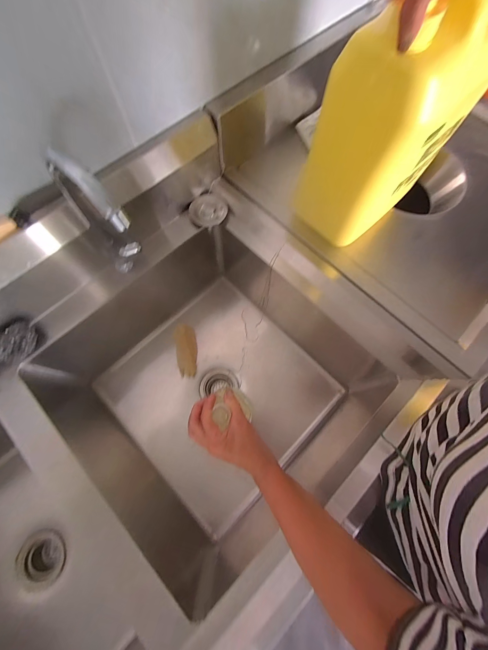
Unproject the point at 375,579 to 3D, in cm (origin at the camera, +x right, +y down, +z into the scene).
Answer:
(14.8, 28.8, 27.4)

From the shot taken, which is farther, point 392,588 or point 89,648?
point 89,648

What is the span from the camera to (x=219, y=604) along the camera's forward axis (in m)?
0.37

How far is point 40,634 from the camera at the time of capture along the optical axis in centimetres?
54.7

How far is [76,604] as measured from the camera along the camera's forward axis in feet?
1.73

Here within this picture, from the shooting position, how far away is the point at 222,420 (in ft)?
1.23

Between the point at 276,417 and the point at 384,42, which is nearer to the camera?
the point at 384,42

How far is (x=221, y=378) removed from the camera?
29.03 inches

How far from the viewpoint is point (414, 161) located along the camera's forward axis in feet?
1.28

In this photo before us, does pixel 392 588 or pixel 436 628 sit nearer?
pixel 436 628

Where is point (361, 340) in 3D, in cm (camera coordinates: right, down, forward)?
(23.4, 3.3, 50.1)

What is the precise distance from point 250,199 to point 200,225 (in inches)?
5.16

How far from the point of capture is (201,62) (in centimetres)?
44.7

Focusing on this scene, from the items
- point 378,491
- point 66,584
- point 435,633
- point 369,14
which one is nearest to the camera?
point 435,633

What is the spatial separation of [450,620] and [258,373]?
570 millimetres

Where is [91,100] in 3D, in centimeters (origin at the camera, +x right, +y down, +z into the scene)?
(-23.0, -33.6, 38.7)

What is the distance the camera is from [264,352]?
2.440ft

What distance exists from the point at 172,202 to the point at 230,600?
2.348ft

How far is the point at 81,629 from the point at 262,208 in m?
1.02

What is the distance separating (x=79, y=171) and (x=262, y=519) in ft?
2.07

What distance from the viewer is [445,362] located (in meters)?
0.46

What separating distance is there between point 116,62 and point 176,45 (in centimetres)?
10.3

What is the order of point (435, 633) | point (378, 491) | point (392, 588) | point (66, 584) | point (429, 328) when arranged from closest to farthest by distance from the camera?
point (435, 633), point (392, 588), point (378, 491), point (429, 328), point (66, 584)
